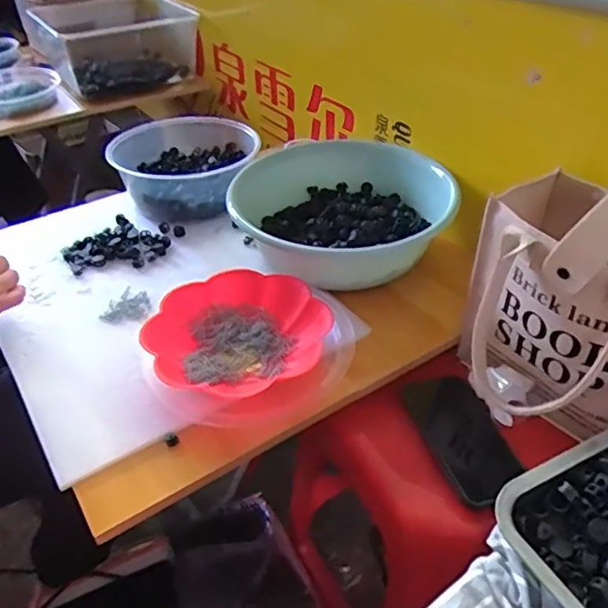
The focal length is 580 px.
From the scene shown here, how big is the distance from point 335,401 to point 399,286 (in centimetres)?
21.4

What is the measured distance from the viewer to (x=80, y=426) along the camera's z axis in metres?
0.573

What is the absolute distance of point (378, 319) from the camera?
0.757 metres

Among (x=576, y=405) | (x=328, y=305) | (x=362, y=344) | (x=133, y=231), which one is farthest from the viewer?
(x=133, y=231)

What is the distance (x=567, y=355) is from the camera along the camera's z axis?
0.570 meters

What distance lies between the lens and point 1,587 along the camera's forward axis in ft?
2.960

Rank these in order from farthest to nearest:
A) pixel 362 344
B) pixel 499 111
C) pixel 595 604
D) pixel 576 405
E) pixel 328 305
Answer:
pixel 499 111
pixel 362 344
pixel 328 305
pixel 576 405
pixel 595 604

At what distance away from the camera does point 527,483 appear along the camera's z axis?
1.470 ft

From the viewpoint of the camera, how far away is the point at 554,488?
0.448 m

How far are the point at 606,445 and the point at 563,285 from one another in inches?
5.59

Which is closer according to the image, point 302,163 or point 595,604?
point 595,604

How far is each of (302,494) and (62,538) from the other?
355mm

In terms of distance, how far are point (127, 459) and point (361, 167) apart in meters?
0.548

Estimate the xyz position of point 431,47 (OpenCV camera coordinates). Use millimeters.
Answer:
(276, -555, 1261)

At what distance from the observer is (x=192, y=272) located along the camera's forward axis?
796 mm

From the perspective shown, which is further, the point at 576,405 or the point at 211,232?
the point at 211,232

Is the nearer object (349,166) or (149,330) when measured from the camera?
(149,330)

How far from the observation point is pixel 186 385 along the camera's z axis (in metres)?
0.592

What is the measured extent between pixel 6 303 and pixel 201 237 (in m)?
0.308

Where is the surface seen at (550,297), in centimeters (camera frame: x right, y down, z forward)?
(23.2, -0.6, 55.0)

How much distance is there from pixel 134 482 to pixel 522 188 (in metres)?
0.490

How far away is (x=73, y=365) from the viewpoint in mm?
641

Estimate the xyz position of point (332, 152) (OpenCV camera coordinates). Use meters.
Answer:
(0.043, -0.230, 0.881)
